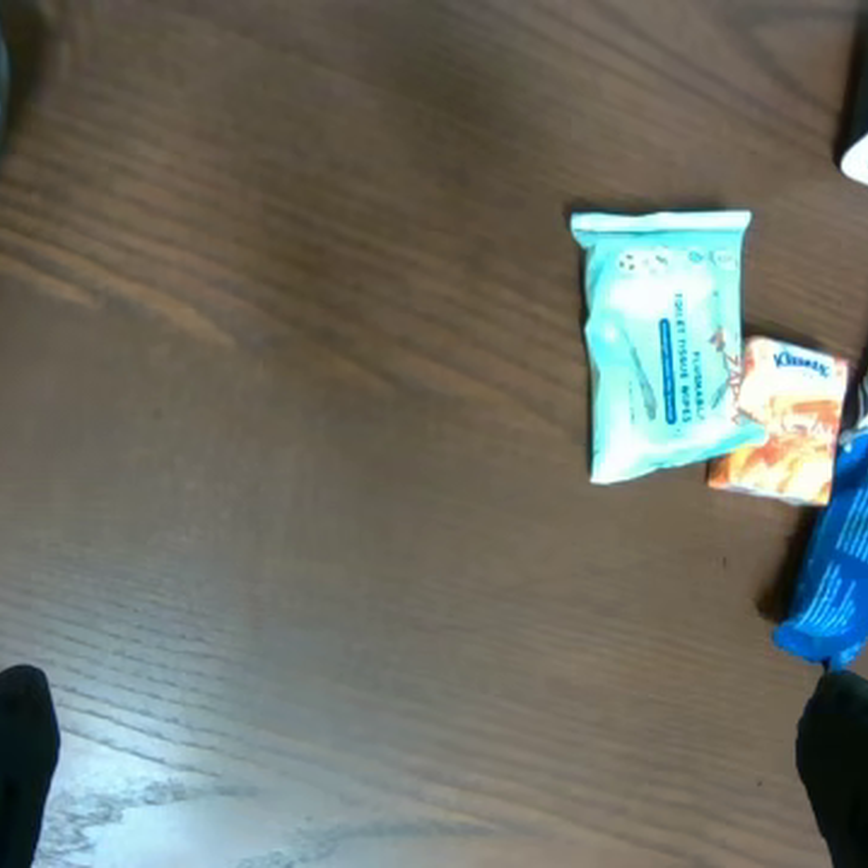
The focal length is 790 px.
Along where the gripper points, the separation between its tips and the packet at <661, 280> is twenty-nine centimetres.
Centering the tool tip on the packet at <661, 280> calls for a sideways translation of eleven centimetres right.
